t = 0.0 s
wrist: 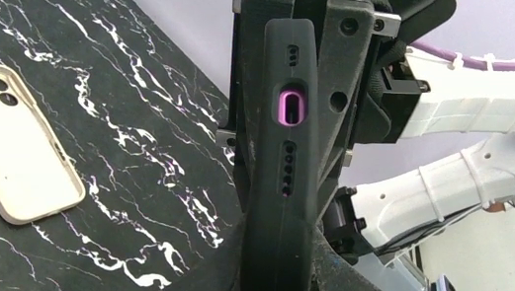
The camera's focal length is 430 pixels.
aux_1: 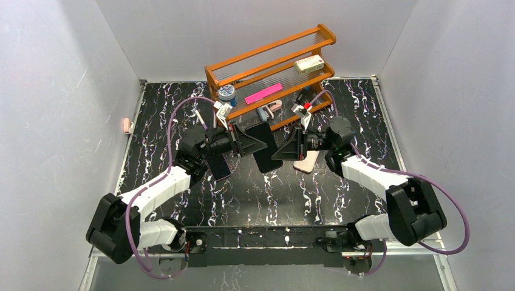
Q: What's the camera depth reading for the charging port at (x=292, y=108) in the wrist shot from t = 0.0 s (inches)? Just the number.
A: 3.6
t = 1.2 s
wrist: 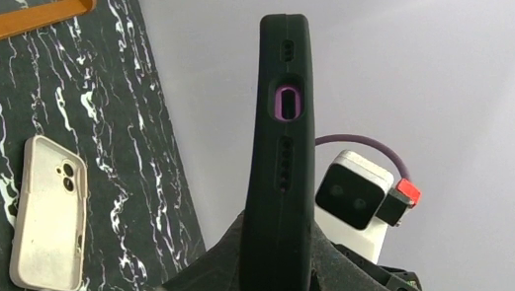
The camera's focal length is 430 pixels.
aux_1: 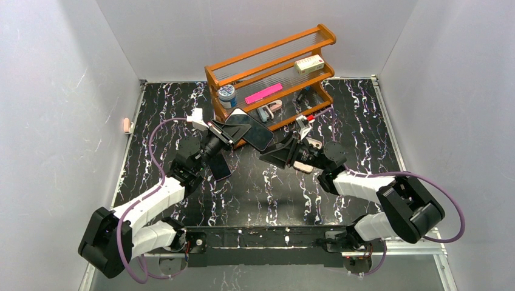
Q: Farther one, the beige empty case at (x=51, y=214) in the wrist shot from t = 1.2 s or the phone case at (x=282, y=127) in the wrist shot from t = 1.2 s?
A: beige empty case
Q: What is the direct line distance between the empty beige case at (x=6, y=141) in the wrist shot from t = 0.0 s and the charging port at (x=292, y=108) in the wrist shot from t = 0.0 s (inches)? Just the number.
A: 14.6
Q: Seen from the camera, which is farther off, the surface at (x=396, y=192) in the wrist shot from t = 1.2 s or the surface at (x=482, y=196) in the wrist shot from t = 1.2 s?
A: surface at (x=482, y=196) in the wrist shot from t = 1.2 s
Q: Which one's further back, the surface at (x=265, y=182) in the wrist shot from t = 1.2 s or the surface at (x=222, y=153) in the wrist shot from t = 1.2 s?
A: surface at (x=222, y=153) in the wrist shot from t = 1.2 s
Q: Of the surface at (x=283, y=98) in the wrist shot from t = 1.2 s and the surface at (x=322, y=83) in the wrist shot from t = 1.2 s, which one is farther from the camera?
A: surface at (x=322, y=83) in the wrist shot from t = 1.2 s
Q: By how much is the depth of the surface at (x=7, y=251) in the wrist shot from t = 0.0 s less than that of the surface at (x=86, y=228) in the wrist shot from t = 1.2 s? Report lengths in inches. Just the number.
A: 5.4
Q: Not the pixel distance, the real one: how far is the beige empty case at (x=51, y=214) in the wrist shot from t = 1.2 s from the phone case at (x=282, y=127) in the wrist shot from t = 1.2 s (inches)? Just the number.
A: 15.8
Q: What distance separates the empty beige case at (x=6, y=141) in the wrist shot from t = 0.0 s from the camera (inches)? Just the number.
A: 15.2
